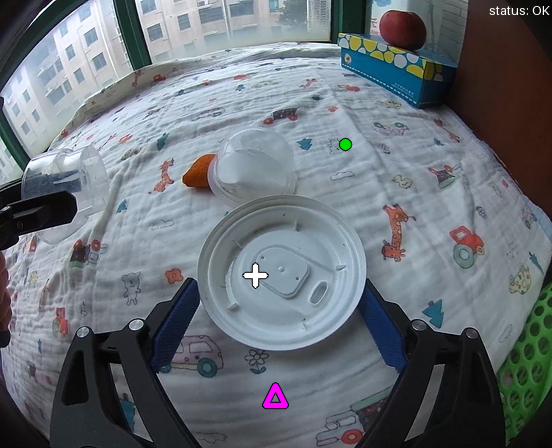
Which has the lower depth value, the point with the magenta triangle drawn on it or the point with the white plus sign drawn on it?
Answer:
the point with the magenta triangle drawn on it
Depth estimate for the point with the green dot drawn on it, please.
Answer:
19.2 centimeters
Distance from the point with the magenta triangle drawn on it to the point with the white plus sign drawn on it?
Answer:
7.3 centimeters
